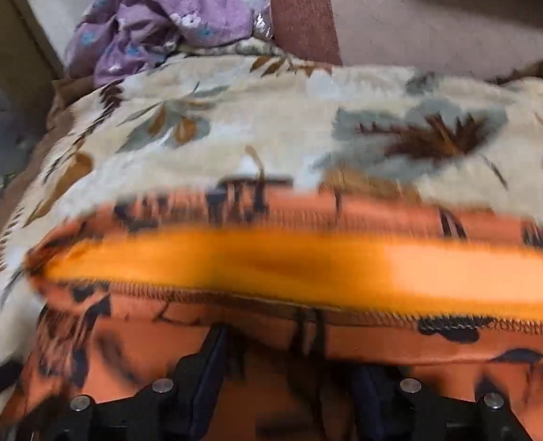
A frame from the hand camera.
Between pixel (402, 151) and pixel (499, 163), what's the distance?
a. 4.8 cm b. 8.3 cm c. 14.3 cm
b. 8.3 cm
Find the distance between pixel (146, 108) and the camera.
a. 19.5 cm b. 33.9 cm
b. 33.9 cm
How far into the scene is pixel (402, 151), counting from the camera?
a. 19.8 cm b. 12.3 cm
a. 19.8 cm
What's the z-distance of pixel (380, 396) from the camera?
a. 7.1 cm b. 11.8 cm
a. 7.1 cm
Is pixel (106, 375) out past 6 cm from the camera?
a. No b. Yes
b. Yes
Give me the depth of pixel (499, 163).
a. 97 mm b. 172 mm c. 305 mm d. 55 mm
b. 172 mm
